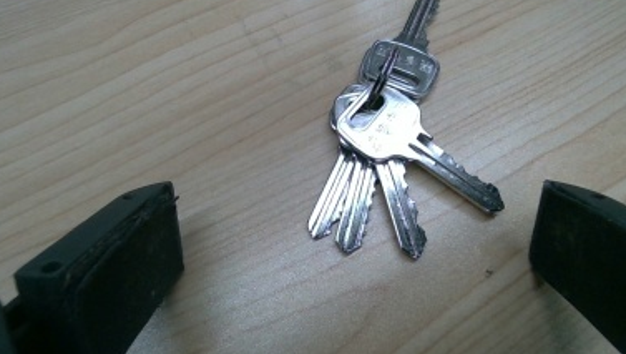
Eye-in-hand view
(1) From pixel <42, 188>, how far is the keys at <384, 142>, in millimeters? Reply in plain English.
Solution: Measured in 3D, the distance from pixel <42, 188> to the keys at <384, 142> is 102 mm.
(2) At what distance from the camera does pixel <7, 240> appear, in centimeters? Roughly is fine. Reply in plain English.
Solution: The depth of pixel <7, 240> is 10 cm.
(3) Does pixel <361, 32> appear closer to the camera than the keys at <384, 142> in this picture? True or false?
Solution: False.
